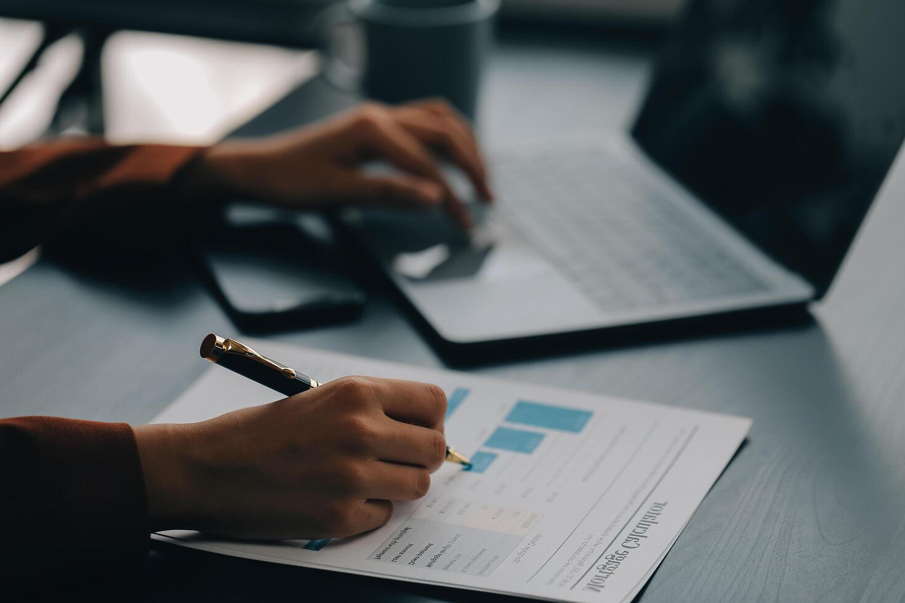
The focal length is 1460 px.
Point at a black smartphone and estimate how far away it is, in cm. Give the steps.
Location: (279, 277)
Edges: (197, 256), (364, 301)
Size in the image = sqrt((364 - 197)**2 + (301 - 256)**2) = 173 px
Physical size ~ 9.7 cm
Depth = focal length * physical size / size in the image = 1460 * 9.7 / 173 = 81.9 cm
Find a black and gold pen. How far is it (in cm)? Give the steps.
Location: (271, 373)
Edges: (201, 342), (471, 463)
Size in the image = sqrt((471 - 201)**2 + (463 - 342)**2) = 296 px
Physical size ~ 12.8 cm
Depth = focal length * physical size / size in the image = 1460 * 12.8 / 296 = 63.1 cm
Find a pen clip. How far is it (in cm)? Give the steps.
Location: (246, 352)
Edges: (208, 336), (295, 373)
Size in the image = sqrt((295 - 208)**2 + (373 - 336)**2) = 95 px
Physical size ~ 4.0 cm
Depth = focal length * physical size / size in the image = 1460 * 4.0 / 95 = 61.5 cm
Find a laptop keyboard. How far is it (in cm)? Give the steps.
Location: (614, 231)
Edges: (494, 171), (760, 290)
Size in the image = sqrt((760 - 494)**2 + (290 - 171)**2) = 291 px
Physical size ~ 17.4 cm
Depth = focal length * physical size / size in the image = 1460 * 17.4 / 291 = 87.3 cm
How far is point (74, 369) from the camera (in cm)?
73.1
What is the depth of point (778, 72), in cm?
87.3
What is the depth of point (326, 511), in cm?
61.5
